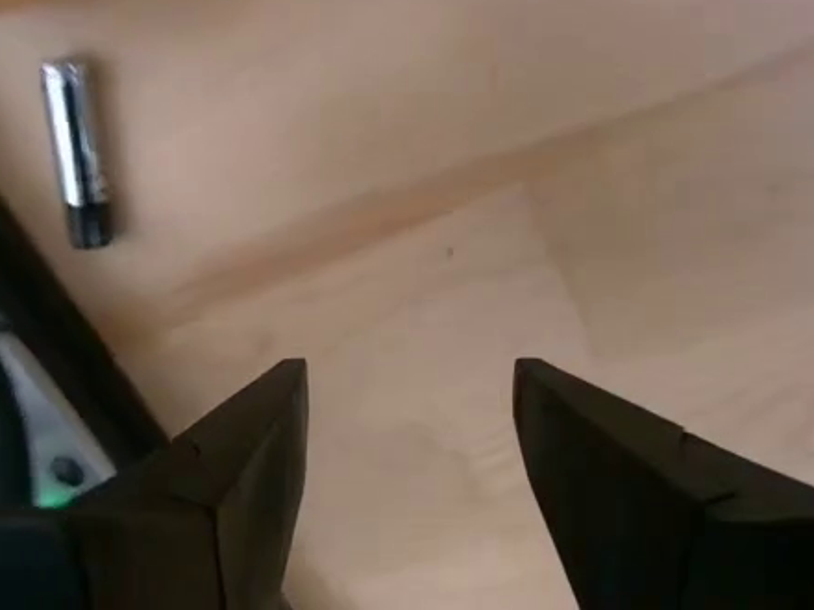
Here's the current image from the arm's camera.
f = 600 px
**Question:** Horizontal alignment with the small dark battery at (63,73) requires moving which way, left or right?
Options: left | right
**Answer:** left

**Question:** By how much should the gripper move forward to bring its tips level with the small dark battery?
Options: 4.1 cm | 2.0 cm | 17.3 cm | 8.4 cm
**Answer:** 4.1 cm

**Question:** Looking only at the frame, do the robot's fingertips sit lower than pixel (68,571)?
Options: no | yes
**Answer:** no

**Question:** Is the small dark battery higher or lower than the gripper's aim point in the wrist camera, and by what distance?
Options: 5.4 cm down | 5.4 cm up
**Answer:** 5.4 cm up

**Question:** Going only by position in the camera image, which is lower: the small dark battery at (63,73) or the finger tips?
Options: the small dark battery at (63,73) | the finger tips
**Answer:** the finger tips

